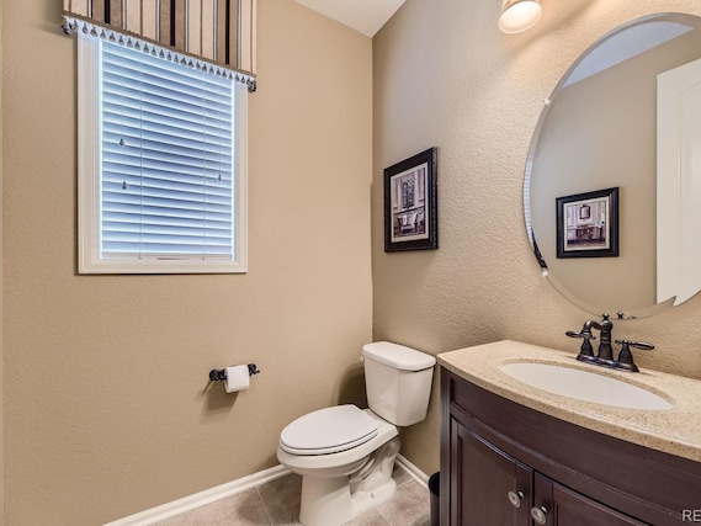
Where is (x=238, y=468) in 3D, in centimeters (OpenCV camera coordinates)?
(-60, 111, 175)

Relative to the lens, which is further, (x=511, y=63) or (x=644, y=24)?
(x=511, y=63)

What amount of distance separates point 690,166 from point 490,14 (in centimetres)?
103

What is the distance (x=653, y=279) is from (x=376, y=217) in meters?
1.46

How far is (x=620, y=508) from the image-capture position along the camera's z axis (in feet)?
1.94

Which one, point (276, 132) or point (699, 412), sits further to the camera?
point (276, 132)

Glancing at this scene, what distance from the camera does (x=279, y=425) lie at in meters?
1.86

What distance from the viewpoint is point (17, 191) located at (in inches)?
53.1

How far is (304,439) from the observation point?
1431 millimetres

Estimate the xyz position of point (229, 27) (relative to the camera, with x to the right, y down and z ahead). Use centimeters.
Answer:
(-61, -121, 166)

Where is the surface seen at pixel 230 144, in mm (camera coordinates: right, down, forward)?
(-641, -642, 1758)

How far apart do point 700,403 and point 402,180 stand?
1.51 metres

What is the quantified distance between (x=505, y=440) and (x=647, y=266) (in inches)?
26.3

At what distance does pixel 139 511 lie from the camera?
155 cm

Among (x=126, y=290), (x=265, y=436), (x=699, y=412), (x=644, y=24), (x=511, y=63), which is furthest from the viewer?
(x=265, y=436)

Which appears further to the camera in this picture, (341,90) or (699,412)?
(341,90)

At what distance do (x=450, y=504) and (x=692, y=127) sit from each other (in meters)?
1.34

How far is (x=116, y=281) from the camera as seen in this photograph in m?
1.51

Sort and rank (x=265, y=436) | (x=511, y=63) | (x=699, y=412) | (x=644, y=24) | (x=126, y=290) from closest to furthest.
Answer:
(x=699, y=412) < (x=644, y=24) < (x=511, y=63) < (x=126, y=290) < (x=265, y=436)

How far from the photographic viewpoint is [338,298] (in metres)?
2.04

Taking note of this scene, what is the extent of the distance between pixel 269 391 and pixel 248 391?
0.12m

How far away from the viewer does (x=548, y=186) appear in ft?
3.73

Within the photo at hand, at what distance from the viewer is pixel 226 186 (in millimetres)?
1754
